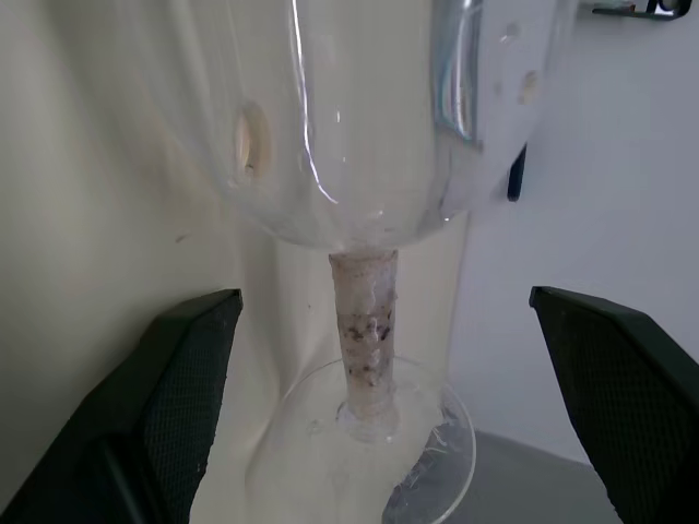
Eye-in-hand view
Query: If you measured straight from the surface at (622, 496) to the surface at (573, 311) with a ruler, what would you get? [centimetres] Format: JSON
Result: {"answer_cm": 3.2}
Query: Find the depth of the surface at (573, 311). [centimetres] Format: JSON
Result: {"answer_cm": 8.5}
Query: What is the distance between the surface at (179, 345) and the surface at (300, 337), measured point to point? [centimetres] Format: JSON
Result: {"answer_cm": 9.5}
Query: Let me know the depth of the surface at (600, 370). [centimetres] Format: JSON
Result: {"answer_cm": 7.4}
